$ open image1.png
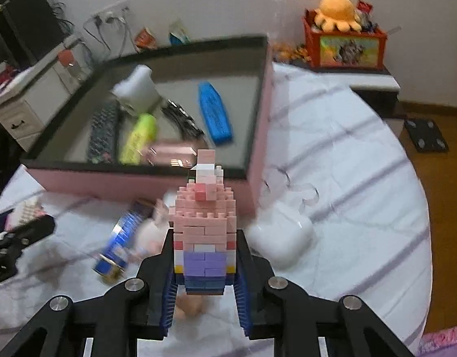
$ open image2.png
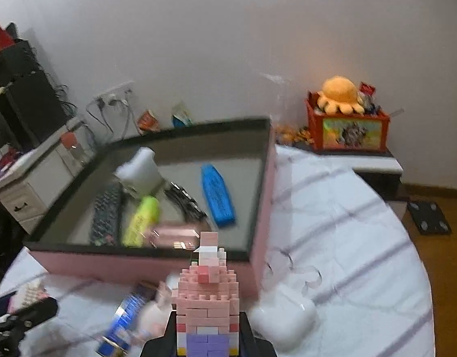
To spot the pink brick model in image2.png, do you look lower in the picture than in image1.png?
yes
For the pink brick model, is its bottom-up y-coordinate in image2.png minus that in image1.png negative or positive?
negative
